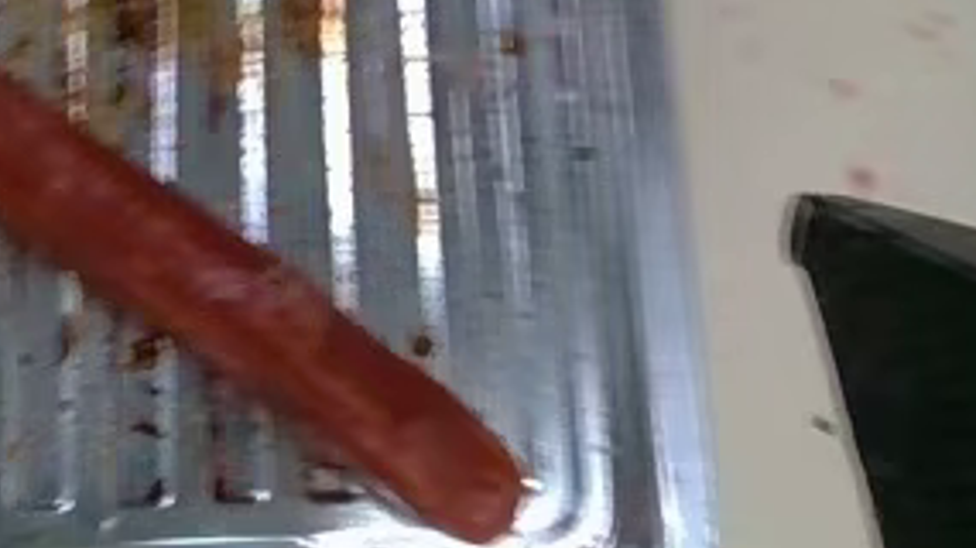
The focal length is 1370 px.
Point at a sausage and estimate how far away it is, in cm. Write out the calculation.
Pixel: (80, 203)
Edges: (177, 340), (245, 242)
Apparent span = sqrt((245 - 177)^2 + (340 - 242)^2) = 119 px
Real span: about 1.5 cm
Distance from the camera = focal length * real span / apparent span = 1370 * 1.5 / 119 = 17.3 cm
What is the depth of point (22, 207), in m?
0.167
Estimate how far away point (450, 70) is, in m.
0.195
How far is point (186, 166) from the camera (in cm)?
18.2
